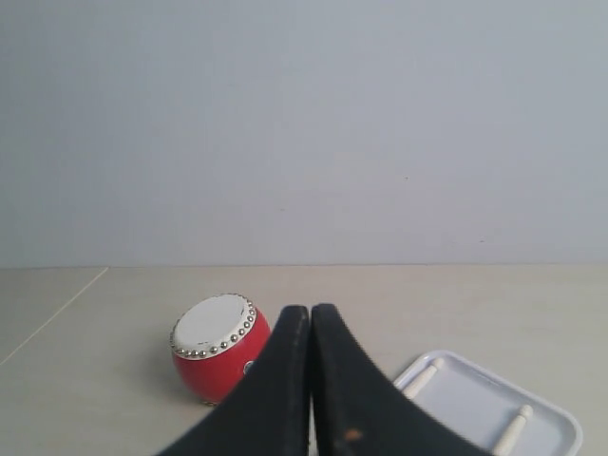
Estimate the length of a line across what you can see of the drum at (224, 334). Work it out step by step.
Actual span: about 13.0 cm
Endpoints: (182, 377), (253, 306)
Apparent span = sqrt((253 - 182)^2 + (377 - 306)^2) = 100 px
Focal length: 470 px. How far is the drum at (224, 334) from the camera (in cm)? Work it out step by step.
Depth = focal length * actual span / apparent span = 470 * 13.0 / 100 = 61.1 cm
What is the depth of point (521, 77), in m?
0.57
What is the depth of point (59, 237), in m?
1.13
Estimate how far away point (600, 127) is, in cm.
56.9
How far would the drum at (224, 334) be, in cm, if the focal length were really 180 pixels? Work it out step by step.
Depth = focal length * actual span / apparent span = 180 * 13.0 / 100 = 23.4 cm
